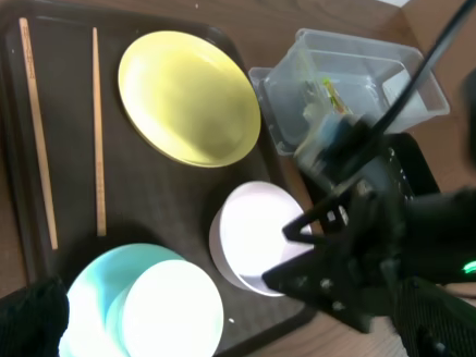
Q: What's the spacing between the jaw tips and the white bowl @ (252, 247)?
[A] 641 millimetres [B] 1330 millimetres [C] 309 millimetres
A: C
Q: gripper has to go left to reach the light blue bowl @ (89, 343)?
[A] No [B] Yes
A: B
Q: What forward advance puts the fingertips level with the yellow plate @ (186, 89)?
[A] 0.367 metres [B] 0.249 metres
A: A
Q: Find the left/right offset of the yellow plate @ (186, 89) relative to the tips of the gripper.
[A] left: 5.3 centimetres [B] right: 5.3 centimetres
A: A
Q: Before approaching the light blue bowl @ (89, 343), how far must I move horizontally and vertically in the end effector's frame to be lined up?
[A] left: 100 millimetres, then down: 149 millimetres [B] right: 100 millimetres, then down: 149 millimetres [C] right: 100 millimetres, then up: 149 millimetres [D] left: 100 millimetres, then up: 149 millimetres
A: A
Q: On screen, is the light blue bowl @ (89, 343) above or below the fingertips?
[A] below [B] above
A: A
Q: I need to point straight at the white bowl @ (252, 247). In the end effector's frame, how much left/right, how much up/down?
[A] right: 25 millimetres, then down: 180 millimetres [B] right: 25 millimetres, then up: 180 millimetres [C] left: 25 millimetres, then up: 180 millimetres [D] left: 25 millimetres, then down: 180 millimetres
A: A
